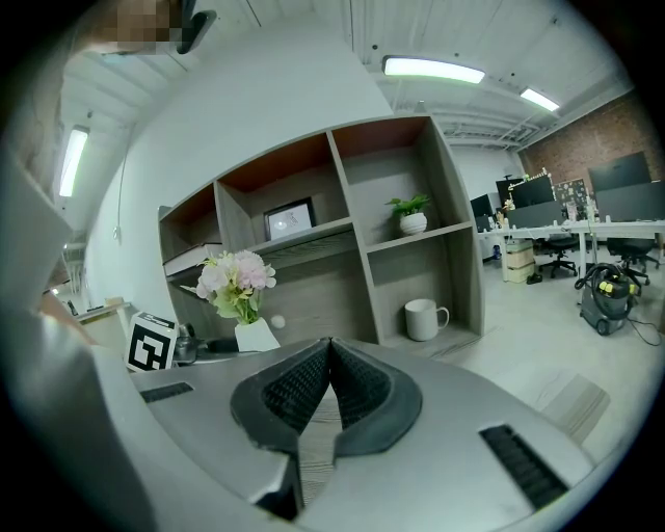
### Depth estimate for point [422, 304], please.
406 millimeters

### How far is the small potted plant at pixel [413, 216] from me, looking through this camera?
324 millimeters

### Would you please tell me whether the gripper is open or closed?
Closed, with its fingertips together.

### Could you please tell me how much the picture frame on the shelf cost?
I'm sorry, but the photo can't tell me what the picture frame cost.

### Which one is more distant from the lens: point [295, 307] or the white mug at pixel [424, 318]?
Point [295, 307]

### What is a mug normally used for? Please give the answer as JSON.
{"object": "mug", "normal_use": "holding and drinking beverages such as coffee or tea"}

